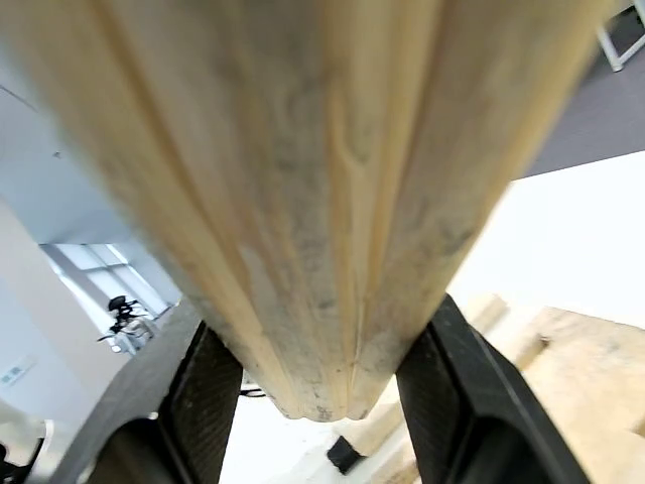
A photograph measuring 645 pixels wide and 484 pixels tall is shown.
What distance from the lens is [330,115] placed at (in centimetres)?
3.7

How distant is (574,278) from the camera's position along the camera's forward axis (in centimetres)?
31.0

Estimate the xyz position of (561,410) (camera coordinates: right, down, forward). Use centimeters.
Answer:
(15.8, 9.7, 19.8)

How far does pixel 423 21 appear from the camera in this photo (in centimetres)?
3.2

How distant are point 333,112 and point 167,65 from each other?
19mm

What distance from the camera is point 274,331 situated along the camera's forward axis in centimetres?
6.2

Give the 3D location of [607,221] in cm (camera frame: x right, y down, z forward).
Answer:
(32.3, -4.5, 34.1)

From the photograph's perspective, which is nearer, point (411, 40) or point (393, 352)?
point (411, 40)

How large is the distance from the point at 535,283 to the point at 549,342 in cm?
11.8

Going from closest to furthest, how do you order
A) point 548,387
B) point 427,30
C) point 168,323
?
point 427,30
point 168,323
point 548,387

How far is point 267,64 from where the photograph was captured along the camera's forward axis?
3.3 cm

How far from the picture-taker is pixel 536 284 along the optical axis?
0.339 metres

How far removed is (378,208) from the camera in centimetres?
4.6

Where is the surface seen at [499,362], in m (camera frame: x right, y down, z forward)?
(0.034, 0.019, 0.058)

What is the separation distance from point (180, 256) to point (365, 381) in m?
0.057

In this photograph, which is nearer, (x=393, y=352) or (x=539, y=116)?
(x=539, y=116)

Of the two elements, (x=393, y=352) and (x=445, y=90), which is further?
(x=393, y=352)

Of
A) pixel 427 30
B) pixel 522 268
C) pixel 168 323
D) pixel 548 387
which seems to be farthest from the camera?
pixel 522 268

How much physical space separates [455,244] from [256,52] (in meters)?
0.040

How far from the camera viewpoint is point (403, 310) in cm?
5.9

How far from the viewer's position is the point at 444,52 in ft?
0.111

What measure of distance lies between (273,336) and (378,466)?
0.299 metres

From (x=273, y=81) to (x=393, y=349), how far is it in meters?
0.057
